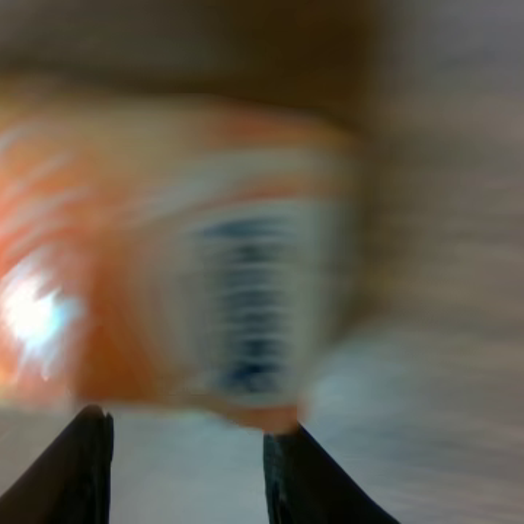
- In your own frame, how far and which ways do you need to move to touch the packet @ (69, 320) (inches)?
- Go 1.0 inches to the left, 0.9 inches up and 0.2 inches forward.
